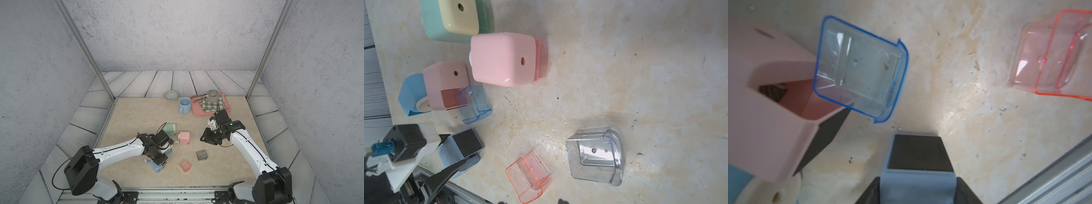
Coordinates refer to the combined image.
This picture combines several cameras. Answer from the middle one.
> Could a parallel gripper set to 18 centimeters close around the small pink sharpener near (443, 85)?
yes
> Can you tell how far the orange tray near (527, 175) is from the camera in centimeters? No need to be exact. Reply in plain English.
From the viewpoint of this photo, the orange tray near (527, 175) is 30 centimeters away.
